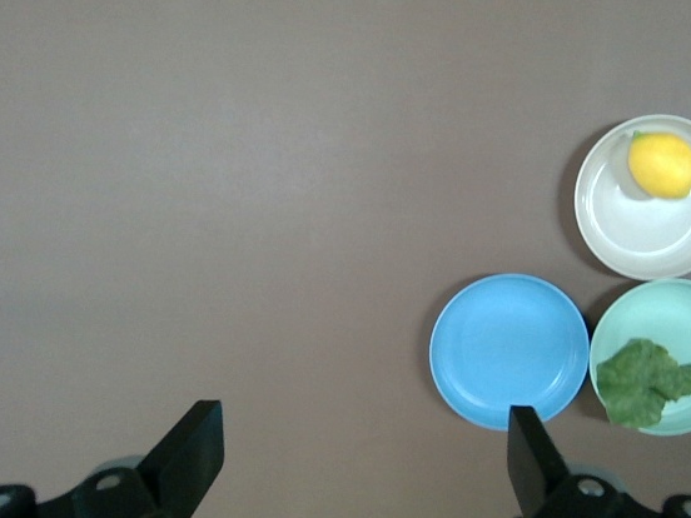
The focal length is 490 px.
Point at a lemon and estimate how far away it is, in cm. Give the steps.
Location: (664, 164)
Opposite edges: (664, 133), (664, 197)
Size in the image = 197 - 133 = 64 px
Actual size ~ 7.3 cm
Depth = focal length * actual size / size in the image = 490 * 7.3 / 64 = 55.9 cm
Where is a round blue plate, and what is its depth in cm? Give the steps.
Location: (508, 345)
Opposite edges: (432, 368), (586, 331)
Size in the image = sqrt((586 - 432)**2 + (368 - 331)**2) = 158 px
Actual size ~ 19.8 cm
Depth = focal length * actual size / size in the image = 490 * 19.8 / 158 = 61.4 cm
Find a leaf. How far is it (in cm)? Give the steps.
Location: (641, 377)
Opposite edges: (620, 349), (666, 401)
Size in the image = sqrt((666 - 620)**2 + (401 - 349)**2) = 69 px
Actual size ~ 8.7 cm
Depth = focal length * actual size / size in the image = 490 * 8.7 / 69 = 61.8 cm
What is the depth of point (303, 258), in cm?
61.9
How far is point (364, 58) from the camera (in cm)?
59.6
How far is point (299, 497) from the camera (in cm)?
64.6
